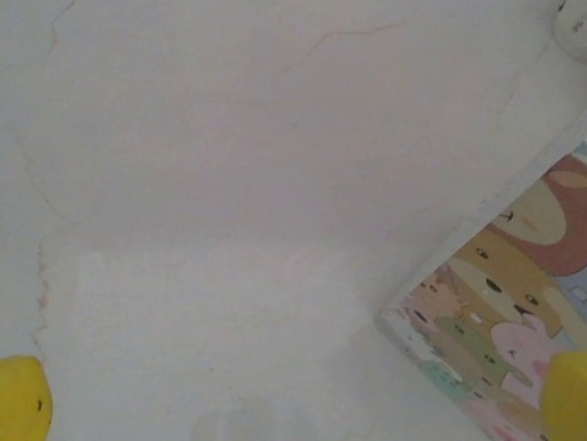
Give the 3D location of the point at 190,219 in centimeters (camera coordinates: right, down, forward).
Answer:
(-7.3, -0.1, 38.6)

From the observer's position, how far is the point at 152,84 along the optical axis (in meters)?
0.42

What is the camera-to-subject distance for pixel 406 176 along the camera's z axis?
408mm

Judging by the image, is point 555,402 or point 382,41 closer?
point 555,402

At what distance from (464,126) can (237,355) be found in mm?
242

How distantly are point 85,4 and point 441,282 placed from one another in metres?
0.37

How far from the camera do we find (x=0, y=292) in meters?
0.36

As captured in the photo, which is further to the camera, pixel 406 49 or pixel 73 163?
pixel 406 49

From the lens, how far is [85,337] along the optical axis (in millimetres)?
356

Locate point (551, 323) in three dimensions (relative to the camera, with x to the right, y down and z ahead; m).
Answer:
(0.086, 0.034, 0.187)

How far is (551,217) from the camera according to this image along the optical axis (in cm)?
14.7

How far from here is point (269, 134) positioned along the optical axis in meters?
0.41

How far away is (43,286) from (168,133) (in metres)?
0.14

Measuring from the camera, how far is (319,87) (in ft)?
1.41

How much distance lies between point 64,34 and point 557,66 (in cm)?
40.7

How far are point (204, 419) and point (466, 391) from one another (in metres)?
0.16

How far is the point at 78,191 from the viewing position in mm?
387

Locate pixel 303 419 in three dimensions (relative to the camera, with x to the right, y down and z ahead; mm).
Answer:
(6, 122, 350)

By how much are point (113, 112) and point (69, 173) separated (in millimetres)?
57

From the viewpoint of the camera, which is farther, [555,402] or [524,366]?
[524,366]

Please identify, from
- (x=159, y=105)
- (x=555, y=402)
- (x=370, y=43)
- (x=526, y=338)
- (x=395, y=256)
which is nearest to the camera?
(x=555, y=402)

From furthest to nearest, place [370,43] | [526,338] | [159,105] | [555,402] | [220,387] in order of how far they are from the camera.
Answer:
[370,43] → [159,105] → [220,387] → [526,338] → [555,402]

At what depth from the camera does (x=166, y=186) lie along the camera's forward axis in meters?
0.39
